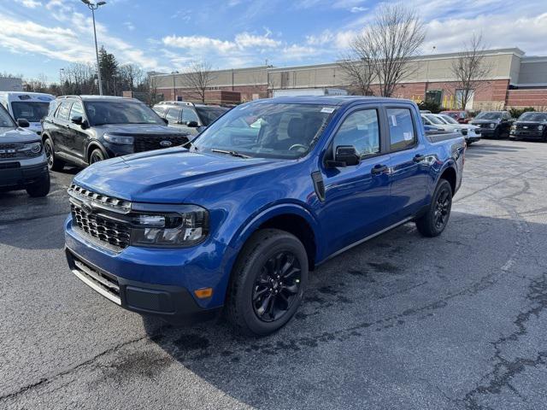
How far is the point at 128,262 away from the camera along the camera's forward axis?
8.35 ft

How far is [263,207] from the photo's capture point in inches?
113

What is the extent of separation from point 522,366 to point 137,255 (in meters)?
2.81

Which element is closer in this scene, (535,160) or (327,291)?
(327,291)

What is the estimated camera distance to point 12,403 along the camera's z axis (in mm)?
2383

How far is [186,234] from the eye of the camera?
256 cm

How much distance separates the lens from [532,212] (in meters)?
7.36

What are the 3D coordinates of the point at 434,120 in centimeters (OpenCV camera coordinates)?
(718, -375, 1753)

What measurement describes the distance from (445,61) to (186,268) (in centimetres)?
5784

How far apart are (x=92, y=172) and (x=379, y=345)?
8.66 feet

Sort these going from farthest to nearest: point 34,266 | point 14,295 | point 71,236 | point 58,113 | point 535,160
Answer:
point 535,160 → point 58,113 → point 34,266 → point 14,295 → point 71,236

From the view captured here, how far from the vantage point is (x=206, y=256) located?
101 inches

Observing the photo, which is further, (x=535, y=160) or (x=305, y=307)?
(x=535, y=160)

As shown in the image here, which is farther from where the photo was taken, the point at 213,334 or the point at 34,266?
the point at 34,266

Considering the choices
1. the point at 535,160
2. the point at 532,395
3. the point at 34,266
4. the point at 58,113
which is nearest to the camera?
the point at 532,395

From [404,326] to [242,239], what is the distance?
1.65 metres

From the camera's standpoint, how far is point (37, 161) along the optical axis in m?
6.81

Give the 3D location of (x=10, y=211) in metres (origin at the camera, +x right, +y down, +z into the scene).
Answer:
(-4.44, 0.11, 6.65)

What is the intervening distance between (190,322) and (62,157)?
8.28 metres

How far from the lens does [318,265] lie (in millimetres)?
3578

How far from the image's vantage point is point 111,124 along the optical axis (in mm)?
8438

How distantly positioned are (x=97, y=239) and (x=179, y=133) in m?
5.65

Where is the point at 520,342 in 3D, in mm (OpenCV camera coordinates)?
(1970, 1096, 3145)
